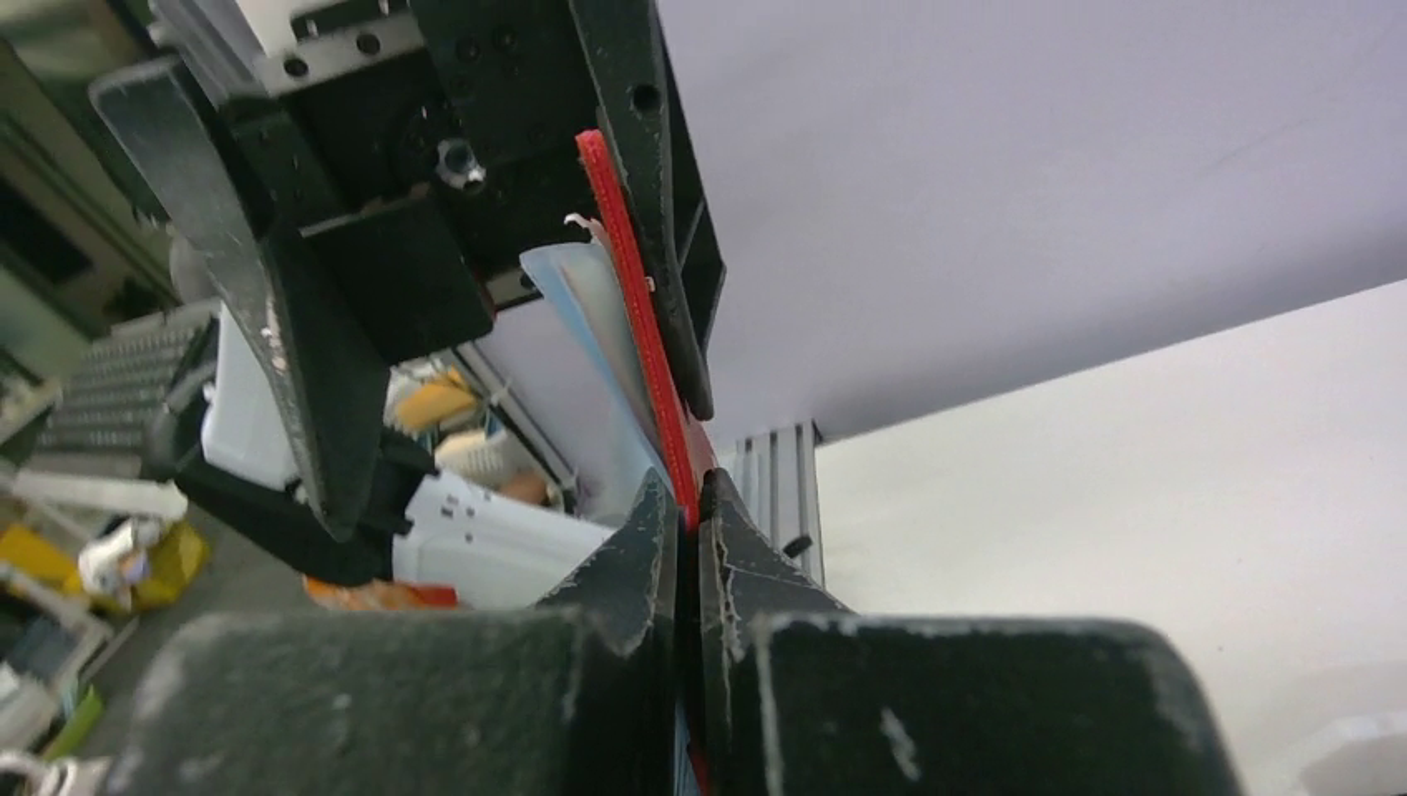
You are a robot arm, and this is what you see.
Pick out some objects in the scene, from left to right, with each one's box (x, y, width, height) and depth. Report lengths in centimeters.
- black keyboard: [30, 307, 186, 171], 63.5 cm
- yellow plastic bag: [65, 521, 146, 93], 299.1 cm

